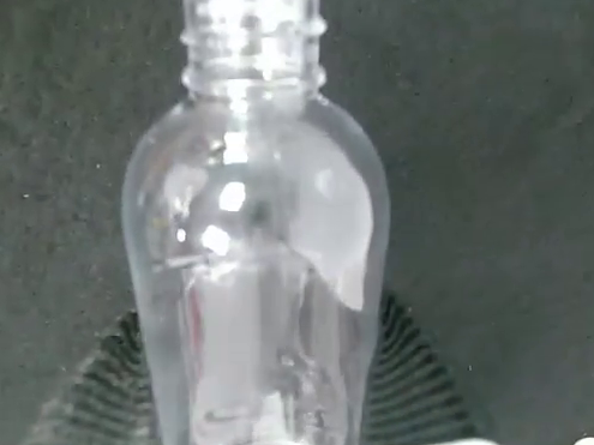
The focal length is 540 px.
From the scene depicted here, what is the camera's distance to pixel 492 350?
0.213 meters

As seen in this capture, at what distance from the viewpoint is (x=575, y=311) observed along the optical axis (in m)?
0.210

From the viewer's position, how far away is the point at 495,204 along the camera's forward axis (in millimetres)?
194

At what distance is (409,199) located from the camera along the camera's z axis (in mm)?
189

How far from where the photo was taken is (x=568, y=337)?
8.41 inches
